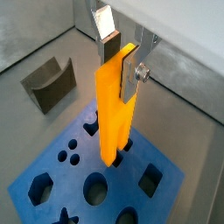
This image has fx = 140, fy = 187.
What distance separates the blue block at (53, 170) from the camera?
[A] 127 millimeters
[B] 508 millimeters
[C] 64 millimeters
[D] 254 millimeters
D
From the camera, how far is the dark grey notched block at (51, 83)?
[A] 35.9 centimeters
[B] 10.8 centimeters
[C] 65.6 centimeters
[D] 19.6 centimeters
A
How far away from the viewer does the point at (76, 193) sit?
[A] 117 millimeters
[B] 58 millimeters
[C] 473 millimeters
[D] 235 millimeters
D
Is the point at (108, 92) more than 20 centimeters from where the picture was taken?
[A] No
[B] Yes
A
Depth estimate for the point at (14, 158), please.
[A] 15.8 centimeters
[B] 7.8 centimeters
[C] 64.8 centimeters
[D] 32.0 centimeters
D
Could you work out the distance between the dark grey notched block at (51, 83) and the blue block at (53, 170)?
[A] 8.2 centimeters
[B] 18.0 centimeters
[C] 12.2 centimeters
B
